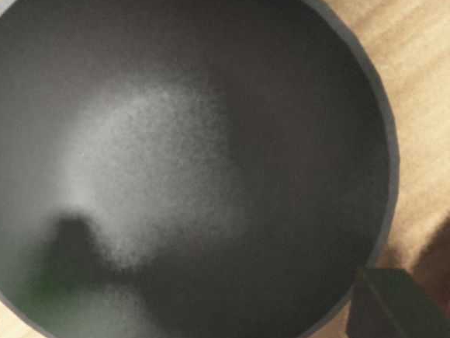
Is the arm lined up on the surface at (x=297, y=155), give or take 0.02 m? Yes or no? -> no
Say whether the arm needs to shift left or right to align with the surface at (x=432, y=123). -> right
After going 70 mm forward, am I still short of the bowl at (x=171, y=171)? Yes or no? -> no
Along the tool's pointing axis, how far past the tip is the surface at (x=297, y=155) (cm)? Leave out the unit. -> 5.2
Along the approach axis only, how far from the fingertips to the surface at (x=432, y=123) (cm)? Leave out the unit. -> 5.9
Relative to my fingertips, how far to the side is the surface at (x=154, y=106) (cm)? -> 1.0 to the left
